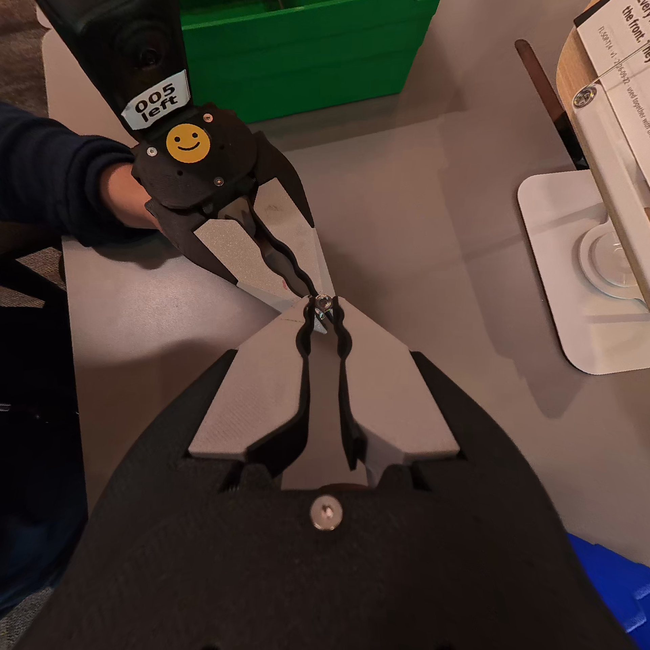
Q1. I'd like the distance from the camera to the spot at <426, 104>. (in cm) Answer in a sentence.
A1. The z-distance from the camera to the spot at <426, 104> is 33.4 cm.

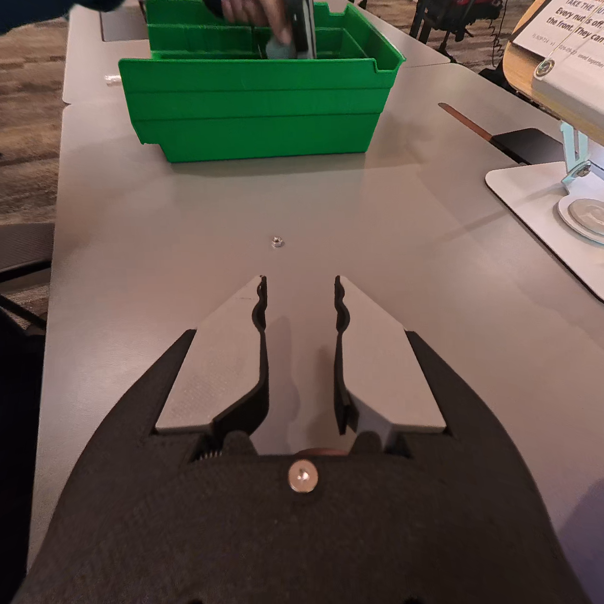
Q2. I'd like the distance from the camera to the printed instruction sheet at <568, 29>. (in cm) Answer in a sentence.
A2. The z-distance from the camera to the printed instruction sheet at <568, 29> is 21.6 cm.

